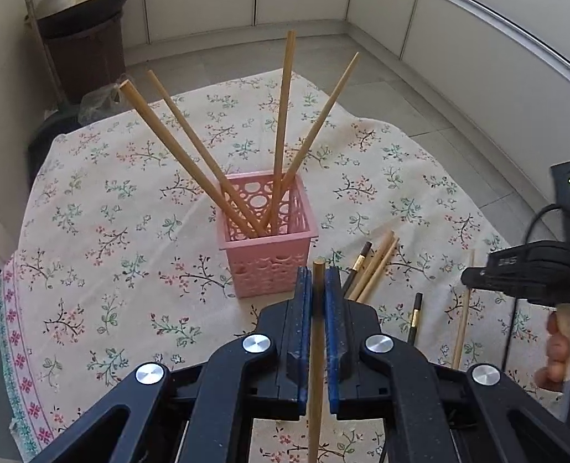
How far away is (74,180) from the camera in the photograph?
40.4 centimetres

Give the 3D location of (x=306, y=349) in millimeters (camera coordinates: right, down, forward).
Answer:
(5, 30, 84)

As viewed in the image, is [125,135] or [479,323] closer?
[479,323]

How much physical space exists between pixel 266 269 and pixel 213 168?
0.099 metres

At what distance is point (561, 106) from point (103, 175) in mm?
911

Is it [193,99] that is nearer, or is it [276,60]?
[193,99]

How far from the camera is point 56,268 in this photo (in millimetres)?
338

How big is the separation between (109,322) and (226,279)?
0.442 feet

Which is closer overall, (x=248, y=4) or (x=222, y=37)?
(x=248, y=4)

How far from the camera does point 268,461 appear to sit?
247 mm

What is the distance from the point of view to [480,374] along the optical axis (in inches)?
2.55

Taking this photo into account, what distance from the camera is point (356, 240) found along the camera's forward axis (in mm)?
381

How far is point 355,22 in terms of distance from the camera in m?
1.187

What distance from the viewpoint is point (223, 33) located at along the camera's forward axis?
3.672 feet

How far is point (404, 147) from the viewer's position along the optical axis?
1.581 feet

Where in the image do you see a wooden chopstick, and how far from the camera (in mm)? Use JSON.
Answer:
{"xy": [316, 401], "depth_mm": 145}

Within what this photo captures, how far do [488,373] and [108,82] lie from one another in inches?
41.94

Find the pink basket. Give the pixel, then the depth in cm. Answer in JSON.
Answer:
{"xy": [268, 242], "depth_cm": 26.1}

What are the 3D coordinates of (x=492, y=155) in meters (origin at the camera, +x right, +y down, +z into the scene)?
(0.601, -0.210, 0.844)

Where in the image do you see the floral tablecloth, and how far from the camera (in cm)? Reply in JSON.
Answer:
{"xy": [127, 230], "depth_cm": 37.5}
